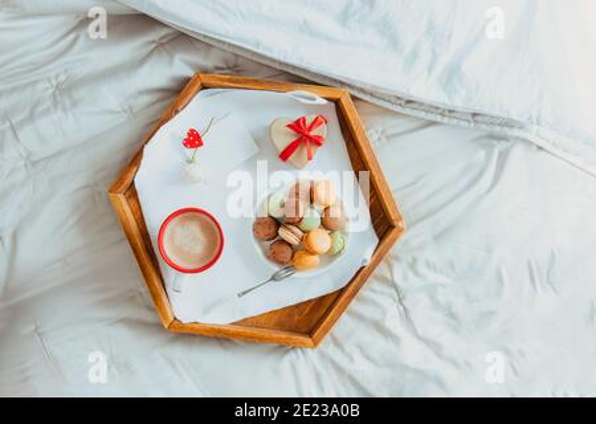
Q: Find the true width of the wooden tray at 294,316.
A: Probably around 0.39 meters.
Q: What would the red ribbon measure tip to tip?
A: Estimated 0.08 meters.
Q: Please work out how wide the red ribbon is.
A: It measures about 0.06 meters.
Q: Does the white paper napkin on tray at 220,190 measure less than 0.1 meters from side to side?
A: no
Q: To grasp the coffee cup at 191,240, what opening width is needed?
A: I'd estimate 0.09 meters.
